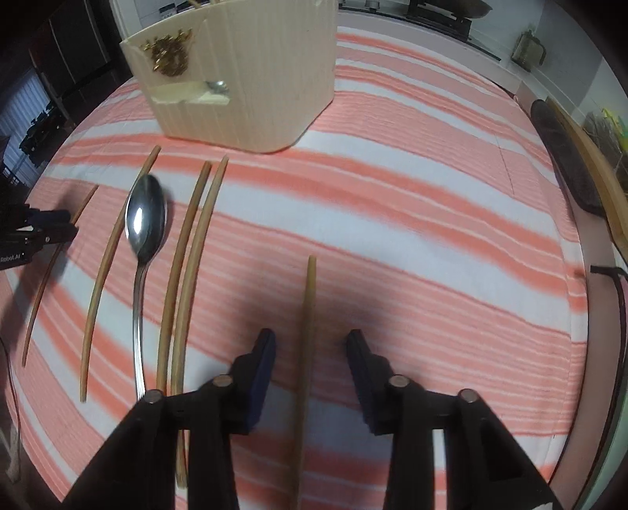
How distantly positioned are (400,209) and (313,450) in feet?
0.51

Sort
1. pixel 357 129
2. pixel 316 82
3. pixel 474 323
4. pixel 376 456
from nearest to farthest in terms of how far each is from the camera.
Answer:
pixel 376 456, pixel 474 323, pixel 316 82, pixel 357 129

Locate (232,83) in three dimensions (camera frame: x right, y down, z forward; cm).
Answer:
(-4.7, -11.5, 10.9)

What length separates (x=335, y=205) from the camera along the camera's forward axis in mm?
149

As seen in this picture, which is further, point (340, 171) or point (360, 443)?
point (340, 171)

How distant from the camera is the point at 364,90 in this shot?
20.2cm

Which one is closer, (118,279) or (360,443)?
(360,443)

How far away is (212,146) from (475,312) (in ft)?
0.77

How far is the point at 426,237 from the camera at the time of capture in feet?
0.46

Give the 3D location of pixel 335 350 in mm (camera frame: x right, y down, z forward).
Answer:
(13, 42, 120)

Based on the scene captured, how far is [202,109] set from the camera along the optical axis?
0.449 ft

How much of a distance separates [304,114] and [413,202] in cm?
10.7

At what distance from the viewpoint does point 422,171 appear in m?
0.16

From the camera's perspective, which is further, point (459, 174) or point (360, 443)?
point (459, 174)

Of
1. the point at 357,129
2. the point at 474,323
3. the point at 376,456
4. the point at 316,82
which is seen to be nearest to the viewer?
the point at 376,456

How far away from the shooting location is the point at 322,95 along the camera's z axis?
0.17 metres

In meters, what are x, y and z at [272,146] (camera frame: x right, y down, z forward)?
(-0.028, -0.094, 0.162)

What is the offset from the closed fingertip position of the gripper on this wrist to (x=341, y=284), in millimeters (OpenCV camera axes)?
(16, -29, 3)

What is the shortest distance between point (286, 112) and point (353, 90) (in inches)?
4.74

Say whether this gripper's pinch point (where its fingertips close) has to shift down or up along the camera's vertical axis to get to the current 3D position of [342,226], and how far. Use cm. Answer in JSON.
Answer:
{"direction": "up", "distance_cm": 6.3}

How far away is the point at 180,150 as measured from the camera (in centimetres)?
17.6

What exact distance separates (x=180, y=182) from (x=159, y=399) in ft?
0.52

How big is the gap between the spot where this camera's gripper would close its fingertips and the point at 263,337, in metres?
0.03

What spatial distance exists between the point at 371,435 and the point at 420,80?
38.8 centimetres

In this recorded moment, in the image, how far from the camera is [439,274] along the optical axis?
132 mm

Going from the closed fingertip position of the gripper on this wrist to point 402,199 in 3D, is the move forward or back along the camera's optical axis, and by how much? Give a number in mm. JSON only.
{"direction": "forward", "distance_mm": 21}

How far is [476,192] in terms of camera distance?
0.15 m
